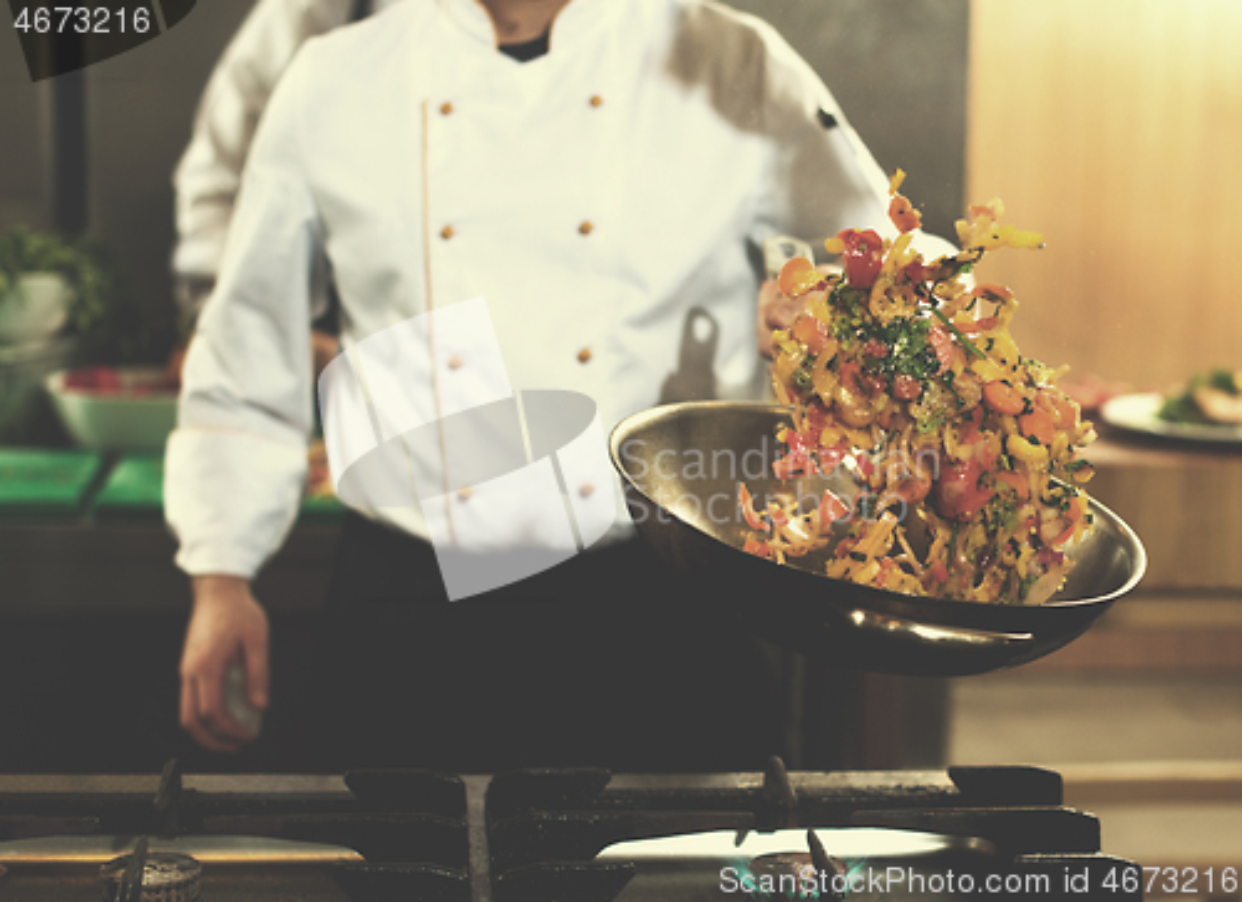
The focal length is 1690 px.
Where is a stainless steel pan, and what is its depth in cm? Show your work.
Location: (811, 602)
Edge pixels: (617, 468), (1074, 637)
Span in the image = √((1074 - 617)² + (637 - 468)²) = 487 px
True span ≈ 27.0 cm
Depth = focal length · true span / span in the image = 1690 · 27.0 / 487 = 93.7 cm
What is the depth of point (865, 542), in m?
0.94
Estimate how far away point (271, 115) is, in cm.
122.0
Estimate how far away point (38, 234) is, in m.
1.26
